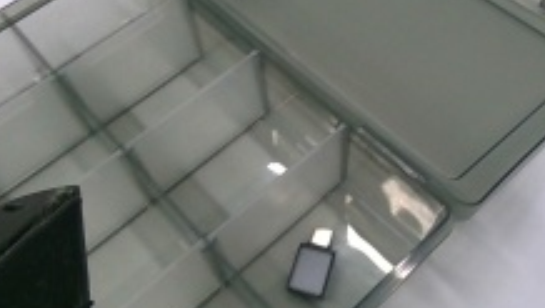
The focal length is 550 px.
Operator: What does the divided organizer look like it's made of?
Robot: It appears to be made of clear, slightly grey-tinted plastic.
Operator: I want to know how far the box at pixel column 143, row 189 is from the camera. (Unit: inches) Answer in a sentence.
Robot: That's 8.5 inches.
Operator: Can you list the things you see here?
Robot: divided clear box with open lid, small dark adapter-like item, black gripper part
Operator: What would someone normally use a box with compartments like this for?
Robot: It is normally used for storing and sorting small items.
